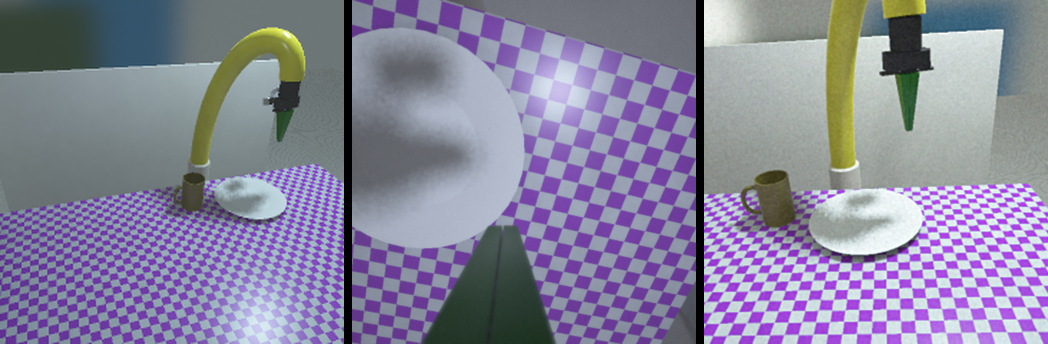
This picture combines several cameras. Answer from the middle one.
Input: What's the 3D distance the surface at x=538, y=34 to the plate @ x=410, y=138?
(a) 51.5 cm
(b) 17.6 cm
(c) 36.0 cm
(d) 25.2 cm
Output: b
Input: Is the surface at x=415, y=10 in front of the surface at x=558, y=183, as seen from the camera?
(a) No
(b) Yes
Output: b
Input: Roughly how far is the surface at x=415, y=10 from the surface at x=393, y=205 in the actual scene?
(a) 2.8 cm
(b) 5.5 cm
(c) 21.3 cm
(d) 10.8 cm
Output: c
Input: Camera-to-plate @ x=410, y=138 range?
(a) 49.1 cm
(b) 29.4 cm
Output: b
